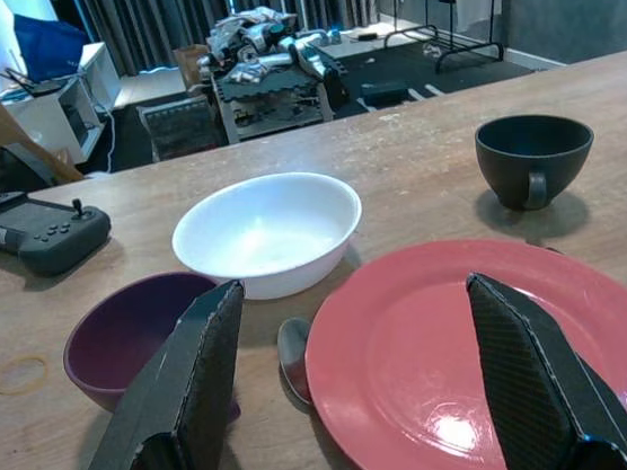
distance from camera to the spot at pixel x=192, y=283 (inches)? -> 12.3 inches
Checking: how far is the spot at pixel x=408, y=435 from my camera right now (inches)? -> 9.8 inches
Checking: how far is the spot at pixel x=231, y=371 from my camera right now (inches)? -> 3.8 inches
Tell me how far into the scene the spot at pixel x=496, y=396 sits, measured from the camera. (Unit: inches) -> 3.6 inches
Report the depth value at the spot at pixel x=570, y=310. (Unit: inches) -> 12.0 inches
